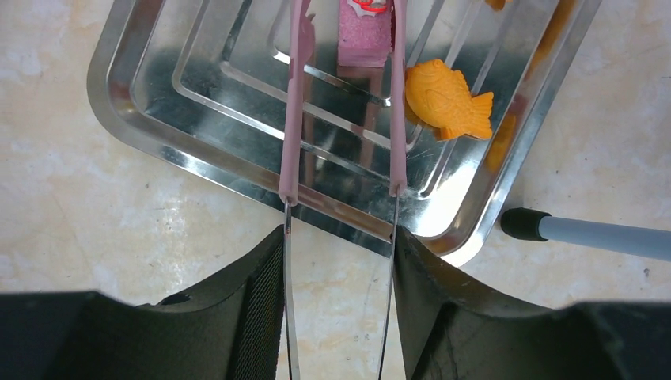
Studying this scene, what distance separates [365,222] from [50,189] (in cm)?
20.2

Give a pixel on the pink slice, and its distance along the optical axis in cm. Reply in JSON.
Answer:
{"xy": [365, 35], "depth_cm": 17.5}

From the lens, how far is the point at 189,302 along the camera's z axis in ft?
0.228

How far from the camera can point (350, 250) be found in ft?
0.730

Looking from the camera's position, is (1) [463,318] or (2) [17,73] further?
(2) [17,73]

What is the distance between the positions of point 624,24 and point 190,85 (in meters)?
0.276

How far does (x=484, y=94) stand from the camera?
20.8cm

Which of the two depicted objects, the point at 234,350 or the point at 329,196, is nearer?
the point at 234,350

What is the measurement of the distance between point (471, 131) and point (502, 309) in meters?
0.160

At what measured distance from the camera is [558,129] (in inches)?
8.62

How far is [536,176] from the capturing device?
221mm

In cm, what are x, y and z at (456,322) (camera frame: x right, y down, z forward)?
(2.3, 2.6, 6.8)

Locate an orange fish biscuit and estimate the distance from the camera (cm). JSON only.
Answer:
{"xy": [447, 99], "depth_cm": 19.6}

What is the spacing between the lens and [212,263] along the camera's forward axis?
221 millimetres

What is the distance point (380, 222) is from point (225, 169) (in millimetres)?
102

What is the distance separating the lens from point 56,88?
21.0 cm

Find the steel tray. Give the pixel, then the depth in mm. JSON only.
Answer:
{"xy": [143, 118], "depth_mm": 209}

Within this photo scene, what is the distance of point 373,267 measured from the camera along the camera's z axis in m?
0.224

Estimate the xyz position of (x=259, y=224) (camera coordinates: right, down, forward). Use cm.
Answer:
(-5.2, 2.2, 22.0)
